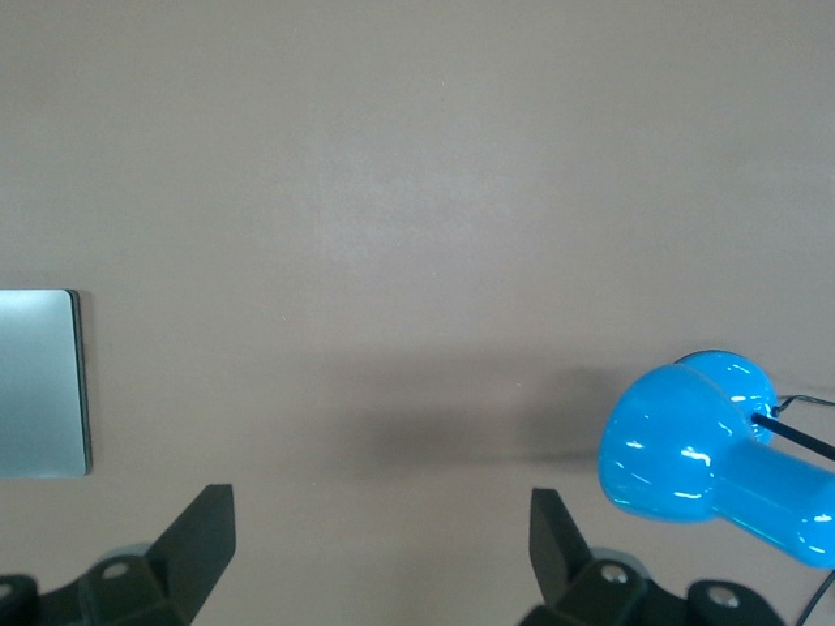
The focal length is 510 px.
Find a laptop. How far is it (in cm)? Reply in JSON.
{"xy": [41, 382], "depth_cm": 55.3}
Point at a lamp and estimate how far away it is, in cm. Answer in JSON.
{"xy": [711, 457], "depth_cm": 30.5}
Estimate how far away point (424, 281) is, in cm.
54.7
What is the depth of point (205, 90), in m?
0.528
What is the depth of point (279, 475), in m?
0.570
